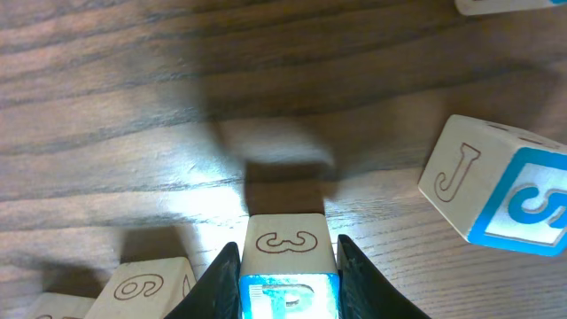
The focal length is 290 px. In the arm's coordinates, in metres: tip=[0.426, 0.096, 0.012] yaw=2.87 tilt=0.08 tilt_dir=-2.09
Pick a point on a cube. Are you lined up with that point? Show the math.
Cube: at (148, 286)
Going straight down, the gripper lands at: (280, 263)
Gap right in the picture ≈ -0.048 m
Gap up in the picture ≈ -0.014 m
Picture right, in the arm's axes = (cos(yaw), sin(yaw)) = (cos(2.87), sin(2.87)) = (-0.963, 0.268)
Picture up, in the arm's axes = (-sin(yaw), cos(yaw)) = (-0.268, -0.963)
Move = gap right * picture right + gap up * picture up = -0.048 * (-0.963, 0.268) + (-0.014) * (-0.268, -0.963) = (0.050, 0.001) m
Target = tip + move = (0.426, 0.096) + (0.050, 0.001) = (0.476, 0.097) m
Length of the move = sqrt(0.050^2 + 0.001^2) = 0.050 m
Lined up (within 0.02 m)? 0.050 >= 0.02, so no
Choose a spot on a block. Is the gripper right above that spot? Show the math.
Block: at (493, 182)
Going straight down, the gripper lands at: (280, 263)
Gap right in the picture ≈ 0.055 m
Gap up in the picture ≈ 0.034 m
Picture right, in the arm's axes = (cos(yaw), sin(yaw)) = (cos(2.87), sin(2.87)) = (-0.963, 0.268)
Picture up, in the arm's axes = (-sin(yaw), cos(yaw)) = (-0.268, -0.963)
Move = gap right * picture right + gap up * picture up = 0.055 * (-0.963, 0.268) + 0.034 * (-0.268, -0.963) = (-0.062, -0.018) m
Target = tip + move = (0.426, 0.096) + (-0.062, -0.018) = (0.364, 0.078) m
Length of the move = sqrt((-0.062)^2 + (-0.018)^2) = 0.065 m
Lined up (within 0.02 m)? 0.065 >= 0.02, so no
